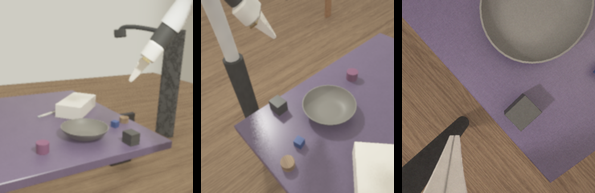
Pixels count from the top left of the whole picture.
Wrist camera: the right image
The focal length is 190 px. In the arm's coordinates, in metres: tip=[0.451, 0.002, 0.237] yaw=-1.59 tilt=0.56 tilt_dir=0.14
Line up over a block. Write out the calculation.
Block: pixel (522, 112)
Spot straight below the gripper: (484, 101)
Error right in the image: about 0.066 m
Error up in the image: about -0.014 m
Image right, in the arm's axes = (cos(yaw), sin(yaw)) = (cos(-1.59), sin(-1.59)) = (-0.019, -1.000)
Image up, in the arm's axes = (-sin(yaw), cos(yaw)) = (1.000, -0.019)
Move = error right * image right + error up * image up = 0.066 * (-0.019, -1.000) + (-0.014) * (1.000, -0.019) = (-0.015, -0.066) m
Goal = tip + move = (0.451, 0.002) + (-0.015, -0.066) = (0.436, -0.064) m
Length of the move = sqrt((-0.015)^2 + (-0.066)^2) = 0.068 m
Lined up before the move (within 0.02 m)? 0.068 >= 0.02, so no
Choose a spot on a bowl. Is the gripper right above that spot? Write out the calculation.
Bowl: pixel (535, 16)
Spot straight below the gripper: (484, 101)
Error right in the image: about 0.093 m
Error up in the image: about 0.145 m
Image right, in the arm's axes = (cos(yaw), sin(yaw)) = (cos(-1.59), sin(-1.59)) = (-0.019, -1.000)
Image up, in the arm's axes = (-sin(yaw), cos(yaw)) = (1.000, -0.019)
Move = error right * image right + error up * image up = 0.093 * (-0.019, -1.000) + 0.145 * (1.000, -0.019) = (0.143, -0.096) m
Goal = tip + move = (0.451, 0.002) + (0.143, -0.096) = (0.594, -0.094) m
Length of the move = sqrt(0.143^2 + (-0.096)^2) = 0.172 m
Lined up (within 0.02 m)? 0.172 >= 0.02, so no
